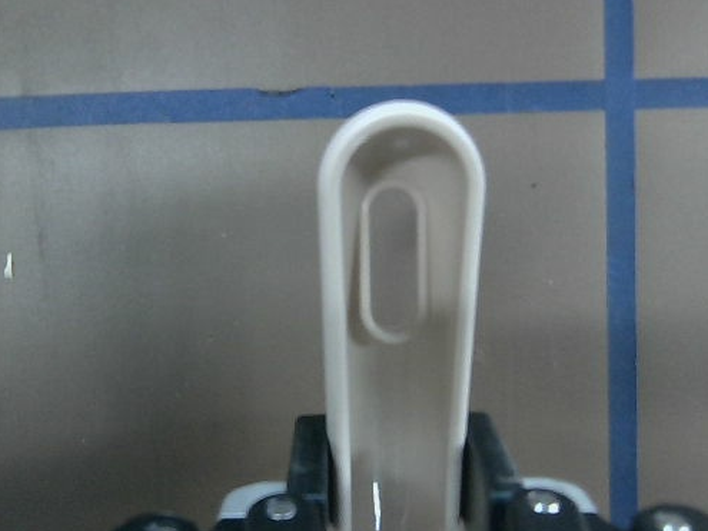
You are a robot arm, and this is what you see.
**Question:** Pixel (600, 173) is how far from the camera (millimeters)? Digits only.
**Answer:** 222

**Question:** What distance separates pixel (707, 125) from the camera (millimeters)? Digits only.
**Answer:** 223

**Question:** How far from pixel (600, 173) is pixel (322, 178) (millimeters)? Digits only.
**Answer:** 130

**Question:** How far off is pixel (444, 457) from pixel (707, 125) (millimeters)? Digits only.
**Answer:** 150

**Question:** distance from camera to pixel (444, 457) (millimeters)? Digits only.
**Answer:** 151

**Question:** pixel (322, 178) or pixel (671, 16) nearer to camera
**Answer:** pixel (322, 178)

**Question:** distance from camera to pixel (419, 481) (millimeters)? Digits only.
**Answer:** 157

